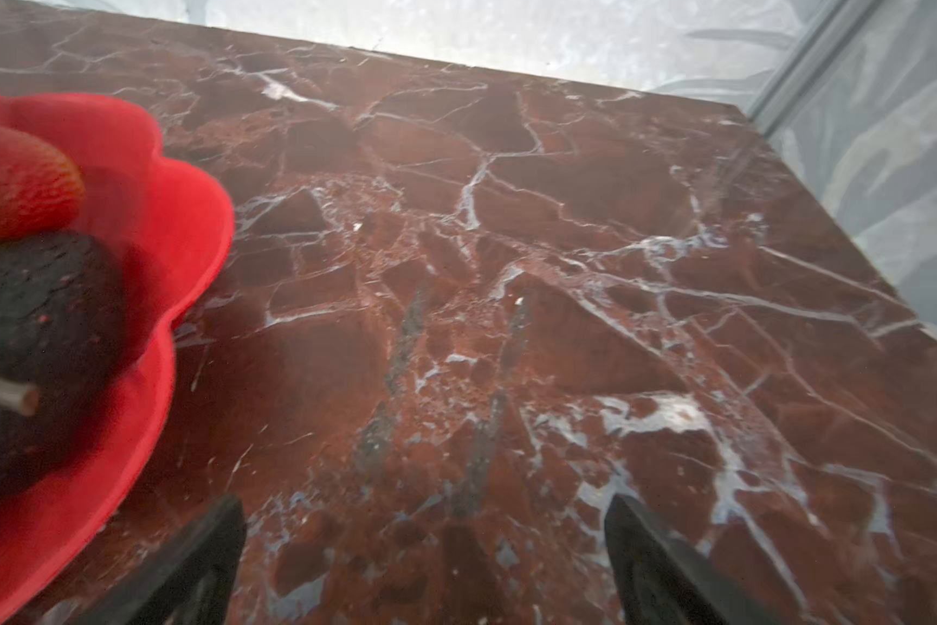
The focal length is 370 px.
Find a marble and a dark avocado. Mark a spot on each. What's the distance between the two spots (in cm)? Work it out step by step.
Marble: at (540, 301), depth ≈ 20.0 cm
Dark avocado: at (24, 311), depth ≈ 11.7 cm
Gap across the image ≈ 19.2 cm
Depth gap = 20.0 − 11.7 = 8.3 cm
Total distance = √(gap across the image² + depth gap²) = √(19.2² + 8.3²) = 20.9 cm
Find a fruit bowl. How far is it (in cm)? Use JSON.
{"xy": [157, 208], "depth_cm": 16.2}
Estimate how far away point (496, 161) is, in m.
0.27
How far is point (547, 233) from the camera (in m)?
0.23
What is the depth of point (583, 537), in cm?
13.6
